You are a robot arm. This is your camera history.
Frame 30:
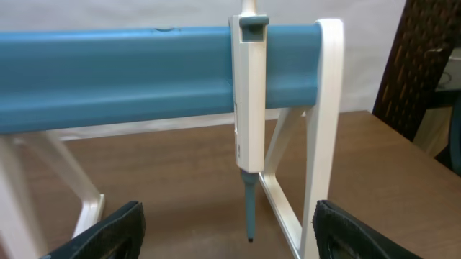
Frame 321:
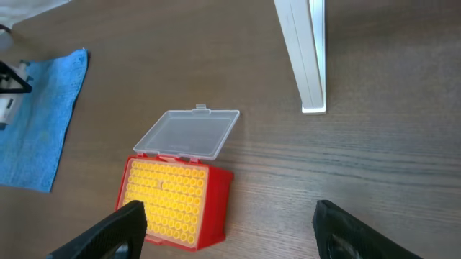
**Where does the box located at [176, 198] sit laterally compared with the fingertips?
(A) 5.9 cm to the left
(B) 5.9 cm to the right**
(A) 5.9 cm to the left

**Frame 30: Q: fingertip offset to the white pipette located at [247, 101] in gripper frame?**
1.3 cm to the right, 0.7 cm up, 11.0 cm forward

